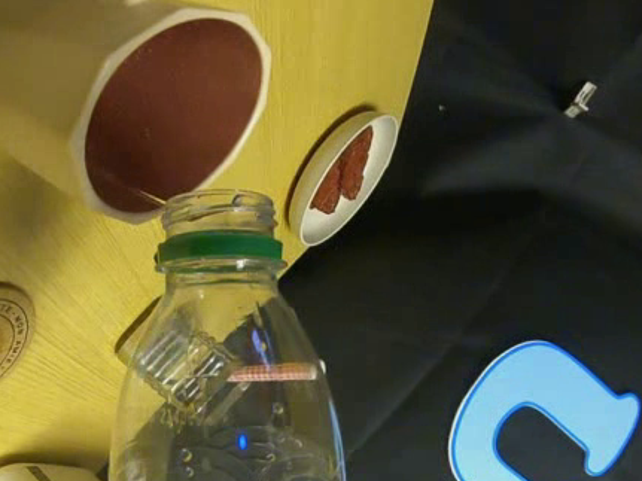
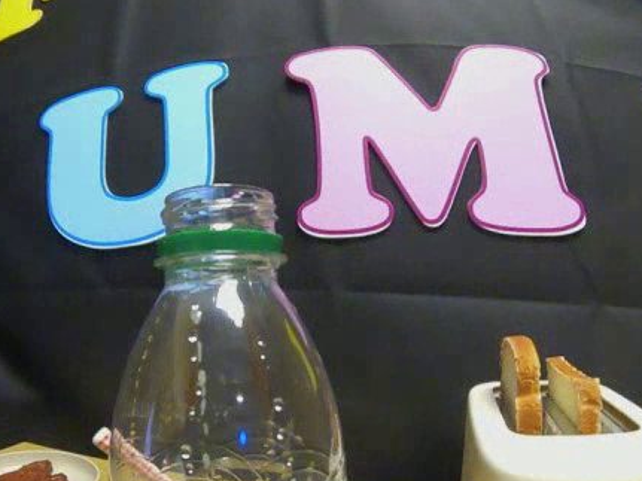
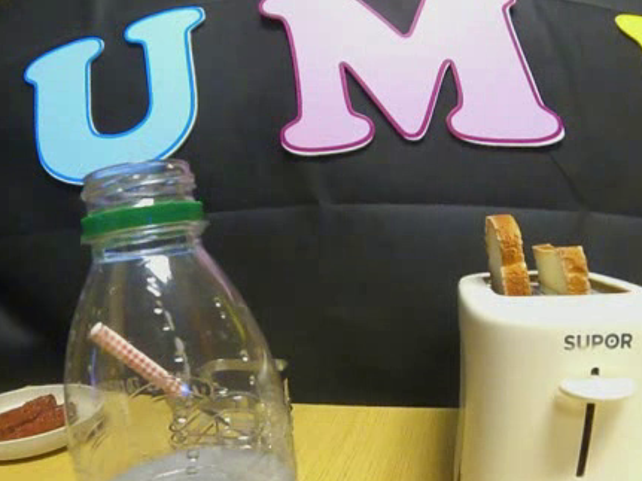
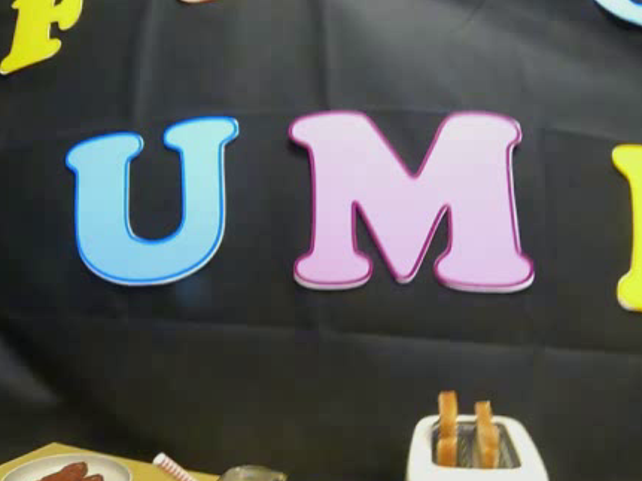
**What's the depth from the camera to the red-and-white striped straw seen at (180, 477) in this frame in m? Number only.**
0.359

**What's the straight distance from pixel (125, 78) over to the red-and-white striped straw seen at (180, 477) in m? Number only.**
0.777

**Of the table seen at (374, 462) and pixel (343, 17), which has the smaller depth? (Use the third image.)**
table seen at (374, 462)

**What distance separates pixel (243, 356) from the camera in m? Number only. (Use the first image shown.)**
0.097

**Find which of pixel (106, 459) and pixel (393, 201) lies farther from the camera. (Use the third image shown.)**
pixel (393, 201)

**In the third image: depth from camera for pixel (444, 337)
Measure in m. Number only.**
0.521

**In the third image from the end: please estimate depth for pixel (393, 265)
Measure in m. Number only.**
0.535

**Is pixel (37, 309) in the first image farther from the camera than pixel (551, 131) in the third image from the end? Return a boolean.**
False

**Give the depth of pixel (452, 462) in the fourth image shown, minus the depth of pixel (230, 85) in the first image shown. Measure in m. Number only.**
0.180

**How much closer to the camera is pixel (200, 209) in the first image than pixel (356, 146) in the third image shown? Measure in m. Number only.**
0.442

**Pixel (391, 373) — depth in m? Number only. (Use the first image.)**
0.643

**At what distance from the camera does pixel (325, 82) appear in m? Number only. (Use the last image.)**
0.731

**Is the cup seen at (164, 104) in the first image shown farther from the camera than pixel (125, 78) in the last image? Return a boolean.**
False

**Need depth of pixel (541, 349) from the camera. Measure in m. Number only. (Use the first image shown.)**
0.682

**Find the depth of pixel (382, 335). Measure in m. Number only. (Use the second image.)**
0.523

